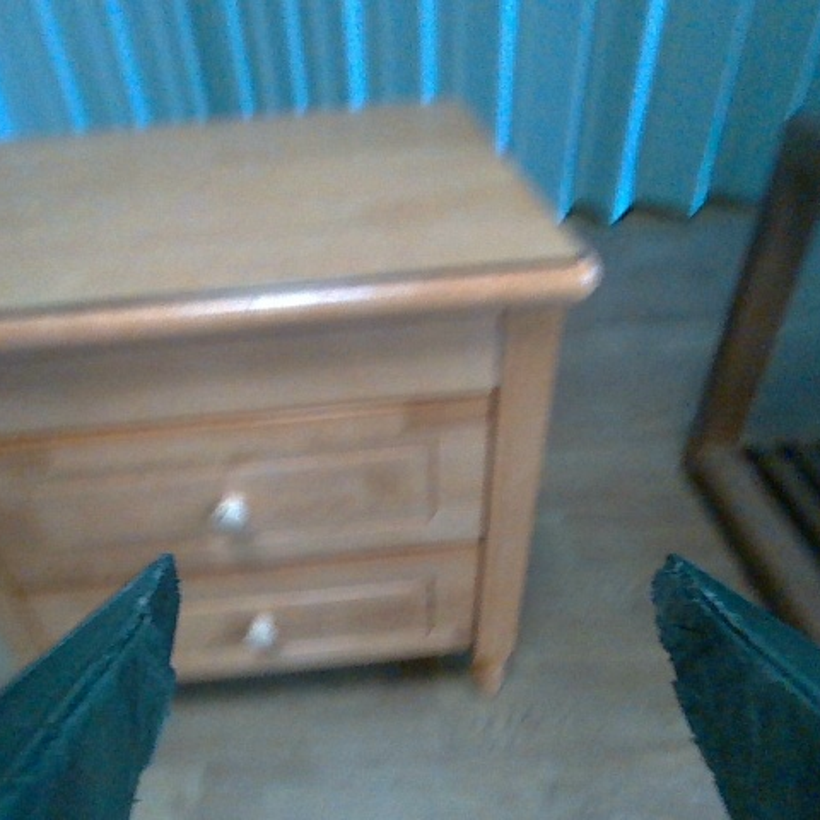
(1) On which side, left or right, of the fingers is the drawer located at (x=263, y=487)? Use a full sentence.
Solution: Relative to my fingers, the drawer located at (x=263, y=487) is on my left.
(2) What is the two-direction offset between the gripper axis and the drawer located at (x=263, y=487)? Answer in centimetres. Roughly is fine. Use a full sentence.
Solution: To center the drawer located at (x=263, y=487) on the tool axis, the gripper moves 7 cm to the left and 21 cm down.
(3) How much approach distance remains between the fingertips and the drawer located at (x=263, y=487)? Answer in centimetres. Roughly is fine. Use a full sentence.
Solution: Along where the gripper points, the separation between its tips and the drawer located at (x=263, y=487) is 32 cm.
